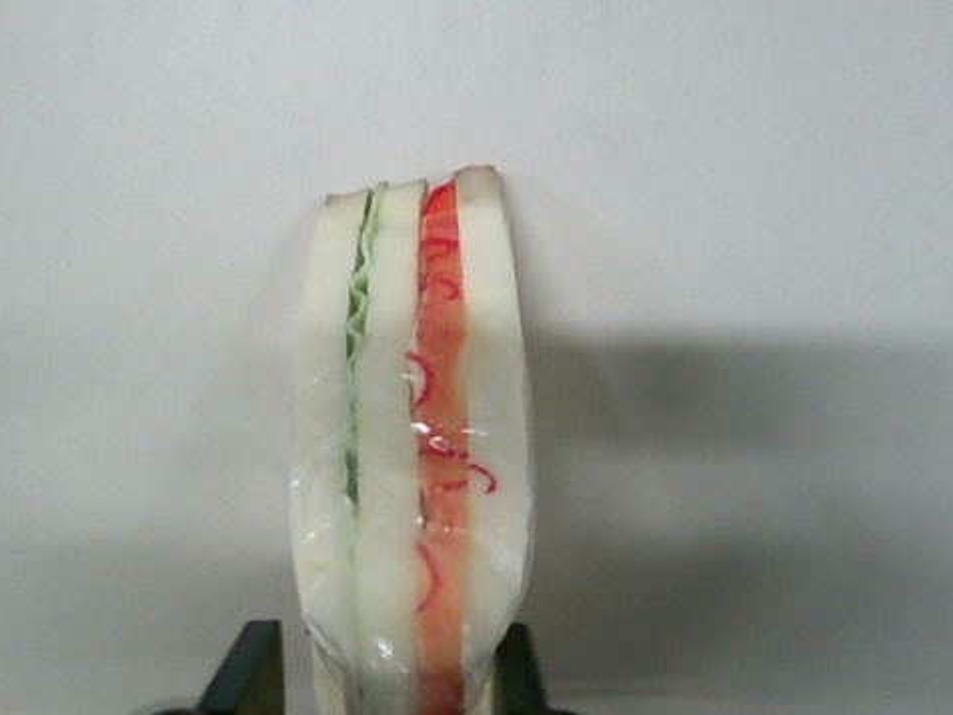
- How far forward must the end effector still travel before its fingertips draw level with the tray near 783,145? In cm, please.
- Approx. 5.0 centimeters
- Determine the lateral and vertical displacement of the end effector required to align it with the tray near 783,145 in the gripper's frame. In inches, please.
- Right 3.8 inches, up 4.4 inches
